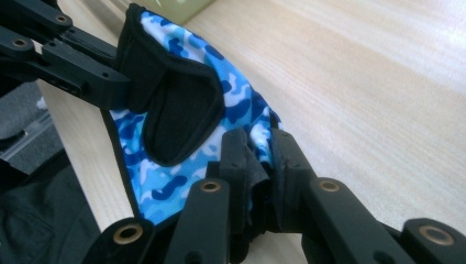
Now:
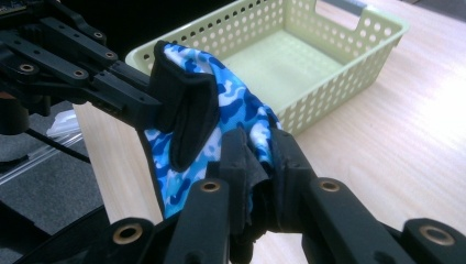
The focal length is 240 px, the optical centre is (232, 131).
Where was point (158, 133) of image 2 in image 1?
moved
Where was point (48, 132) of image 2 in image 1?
[39, 104]
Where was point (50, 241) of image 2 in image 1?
[27, 177]
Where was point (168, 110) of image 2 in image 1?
moved
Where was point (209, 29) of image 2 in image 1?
out of view
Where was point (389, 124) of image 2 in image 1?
out of view
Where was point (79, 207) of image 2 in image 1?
hidden
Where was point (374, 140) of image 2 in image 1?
out of view
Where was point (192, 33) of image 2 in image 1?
out of view
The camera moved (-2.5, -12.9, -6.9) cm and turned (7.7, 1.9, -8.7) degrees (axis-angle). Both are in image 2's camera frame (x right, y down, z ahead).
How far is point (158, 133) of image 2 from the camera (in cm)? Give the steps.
Same point in image 1: it moved, so can't triangulate
Depth by eye ≈ 16.1 cm
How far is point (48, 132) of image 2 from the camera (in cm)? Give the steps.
Same point in image 1: (39, 104)
Lens distortion: small
Without the rotation = (39, 104) rotated by (-7.7, -1.9, 8.7) degrees = (32, 106)
Shift in y = 106 − 132 = -26 px
Pixels from centre = 106 − 131 = -25 px
Depth = (focal length × move down − pixels from centre × move ahead) / shift = (240 × (-12.9) − (-25) × (-6.9)) / (-26) = (-3096 − 172.5) / (-26) = -3268.5 / (-26) = 125.7 cm
